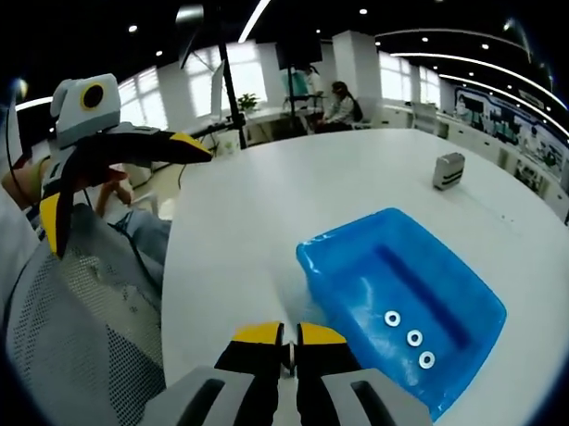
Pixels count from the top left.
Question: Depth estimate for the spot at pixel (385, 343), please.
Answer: 11.7cm

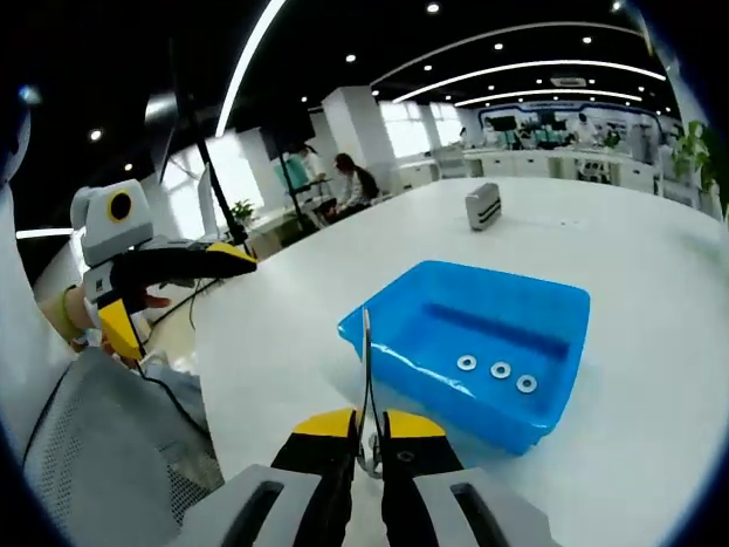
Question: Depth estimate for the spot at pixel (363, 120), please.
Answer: 361.0cm

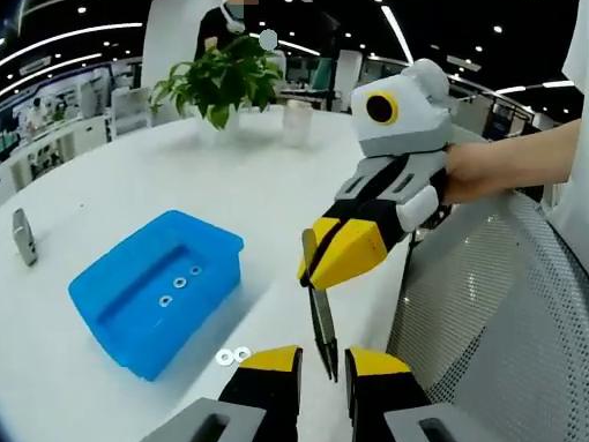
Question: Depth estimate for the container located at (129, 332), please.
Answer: 18.1cm

